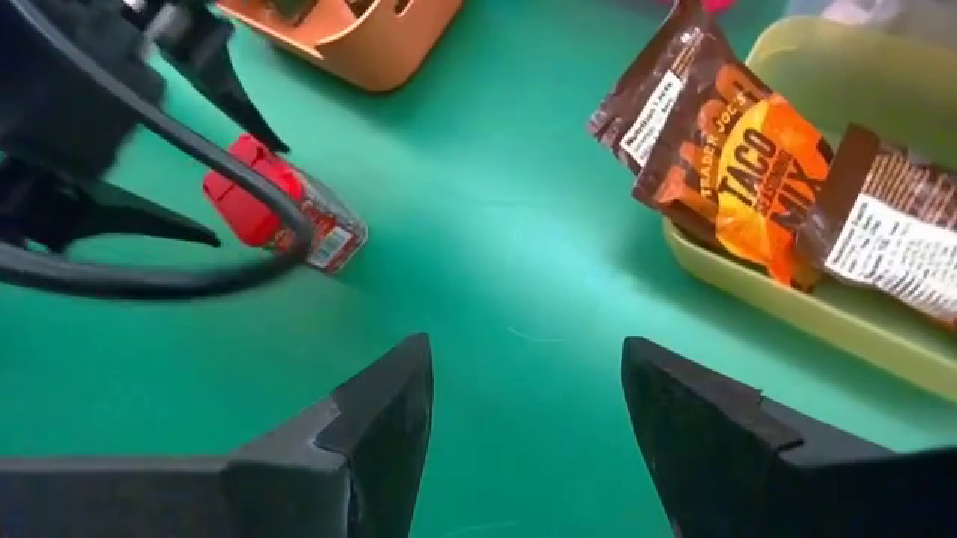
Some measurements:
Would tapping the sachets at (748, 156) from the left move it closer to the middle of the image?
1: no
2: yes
1
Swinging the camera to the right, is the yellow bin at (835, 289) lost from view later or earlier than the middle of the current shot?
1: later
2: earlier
1
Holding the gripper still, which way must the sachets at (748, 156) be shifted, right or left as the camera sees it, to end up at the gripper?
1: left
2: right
1
